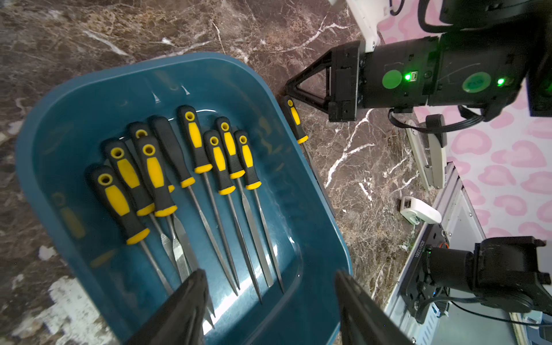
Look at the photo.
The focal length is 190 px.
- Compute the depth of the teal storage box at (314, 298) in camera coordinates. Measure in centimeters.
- 19.6 centimeters
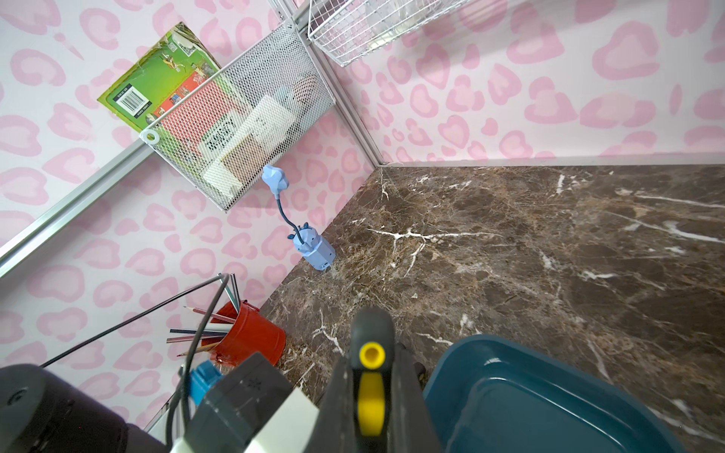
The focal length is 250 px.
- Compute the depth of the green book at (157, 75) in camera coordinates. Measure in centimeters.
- 44.5 centimeters
